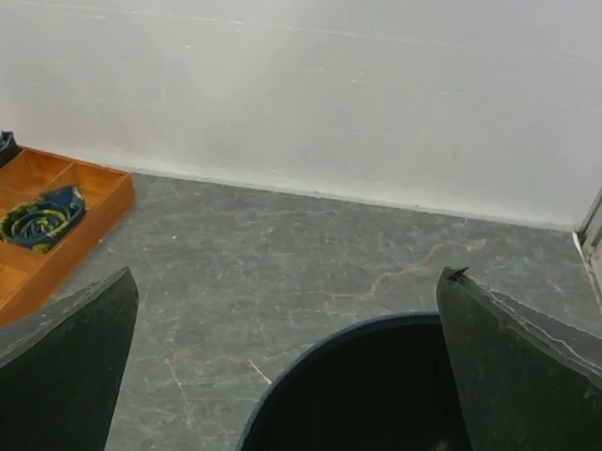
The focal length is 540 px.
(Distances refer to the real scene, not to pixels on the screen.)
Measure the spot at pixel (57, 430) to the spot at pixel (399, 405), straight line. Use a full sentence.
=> The vector from the spot at pixel (57, 430) to the spot at pixel (399, 405) has a length of 275 millimeters.
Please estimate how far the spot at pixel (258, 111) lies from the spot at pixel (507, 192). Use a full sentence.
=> The straight-line distance between the spot at pixel (258, 111) and the spot at pixel (507, 192) is 367 millimeters.
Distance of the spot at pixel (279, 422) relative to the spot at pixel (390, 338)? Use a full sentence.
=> The direct distance between the spot at pixel (390, 338) and the spot at pixel (279, 422) works out to 77 millimeters.
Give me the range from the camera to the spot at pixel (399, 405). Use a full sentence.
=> The z-distance from the camera to the spot at pixel (399, 405) is 342 millimeters.
